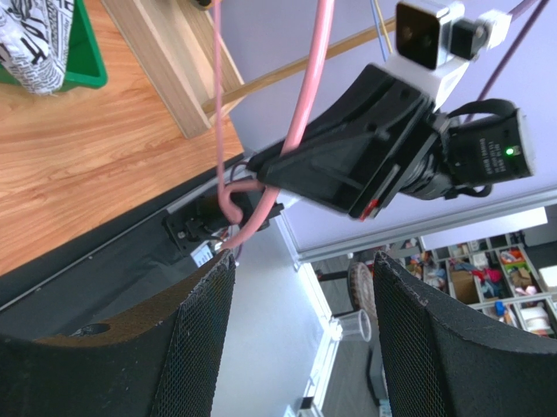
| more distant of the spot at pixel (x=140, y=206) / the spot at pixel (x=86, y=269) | The spot at pixel (x=140, y=206). |
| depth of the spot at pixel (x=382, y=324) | 13cm. |
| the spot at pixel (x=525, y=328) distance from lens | 413cm. |
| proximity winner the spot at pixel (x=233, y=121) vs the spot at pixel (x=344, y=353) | The spot at pixel (x=233, y=121). |
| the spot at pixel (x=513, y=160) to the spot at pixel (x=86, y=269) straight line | 46cm. |
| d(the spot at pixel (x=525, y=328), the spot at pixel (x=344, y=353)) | 252cm. |
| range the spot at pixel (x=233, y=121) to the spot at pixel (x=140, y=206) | 41cm. |
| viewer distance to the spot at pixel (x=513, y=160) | 27cm. |
